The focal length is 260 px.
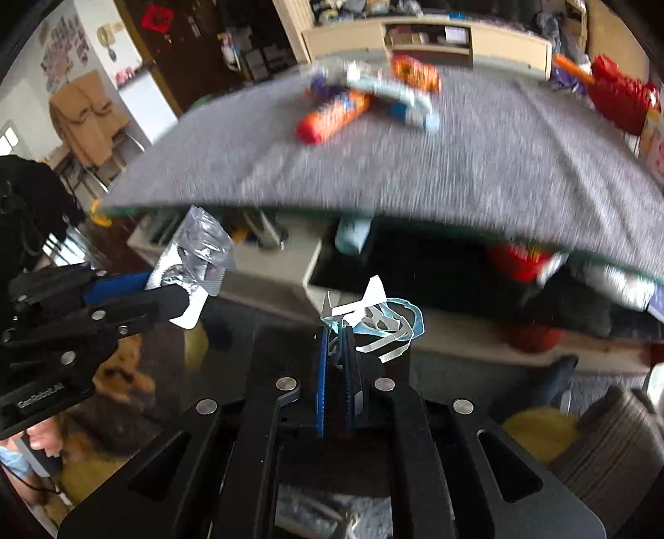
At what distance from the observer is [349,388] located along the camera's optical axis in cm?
7.6

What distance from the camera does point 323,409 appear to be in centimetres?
6.9

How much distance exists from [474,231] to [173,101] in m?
2.092

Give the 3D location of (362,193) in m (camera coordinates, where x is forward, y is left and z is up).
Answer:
(0.170, -0.021, 0.055)

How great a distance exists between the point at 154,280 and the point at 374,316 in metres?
0.128

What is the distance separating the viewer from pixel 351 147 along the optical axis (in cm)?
20.6

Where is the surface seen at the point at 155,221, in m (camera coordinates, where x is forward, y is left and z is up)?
(0.533, 0.452, 0.132)

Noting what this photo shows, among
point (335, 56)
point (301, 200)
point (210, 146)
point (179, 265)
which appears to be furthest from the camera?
point (335, 56)

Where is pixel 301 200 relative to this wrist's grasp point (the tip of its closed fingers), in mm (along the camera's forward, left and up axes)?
(53, 23, 90)

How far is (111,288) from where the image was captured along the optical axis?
100 millimetres

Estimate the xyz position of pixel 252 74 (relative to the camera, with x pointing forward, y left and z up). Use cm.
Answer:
(164.3, 68.6, 172.1)

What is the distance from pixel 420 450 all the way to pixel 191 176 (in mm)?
334

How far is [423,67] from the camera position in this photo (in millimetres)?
211

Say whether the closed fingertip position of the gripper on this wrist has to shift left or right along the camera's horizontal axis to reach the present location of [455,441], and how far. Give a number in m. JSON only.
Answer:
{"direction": "right", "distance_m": 0.034}

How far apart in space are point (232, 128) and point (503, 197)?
36.4cm

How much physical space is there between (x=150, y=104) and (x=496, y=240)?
6.707 ft

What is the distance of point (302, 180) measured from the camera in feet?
0.640

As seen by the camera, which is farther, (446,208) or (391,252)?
(391,252)

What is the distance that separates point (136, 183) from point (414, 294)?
0.501 m

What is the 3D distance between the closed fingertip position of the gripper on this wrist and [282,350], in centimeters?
18.0

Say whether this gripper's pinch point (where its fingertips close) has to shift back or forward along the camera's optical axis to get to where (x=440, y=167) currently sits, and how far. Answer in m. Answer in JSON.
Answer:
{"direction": "forward", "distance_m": 0.040}

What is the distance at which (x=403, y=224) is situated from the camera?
0.514 feet

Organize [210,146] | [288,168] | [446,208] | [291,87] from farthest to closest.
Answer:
1. [291,87]
2. [210,146]
3. [288,168]
4. [446,208]

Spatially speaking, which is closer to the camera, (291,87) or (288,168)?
(288,168)

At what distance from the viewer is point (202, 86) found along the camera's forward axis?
1660 mm

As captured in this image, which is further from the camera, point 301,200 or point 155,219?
point 155,219

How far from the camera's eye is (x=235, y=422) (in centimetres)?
6.4
